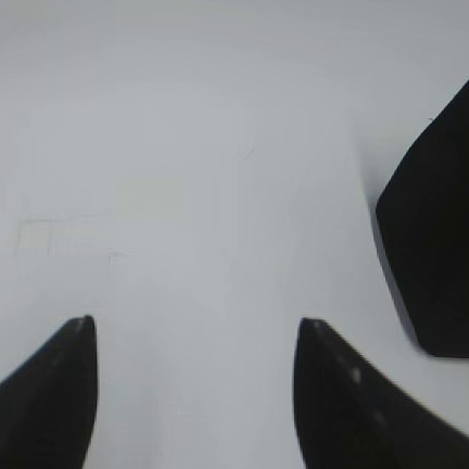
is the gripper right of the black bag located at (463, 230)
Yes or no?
No.
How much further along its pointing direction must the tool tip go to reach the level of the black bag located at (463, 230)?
0.169 meters.
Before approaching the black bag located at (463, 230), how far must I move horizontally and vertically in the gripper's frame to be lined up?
0.145 meters right, 0.037 meters down.
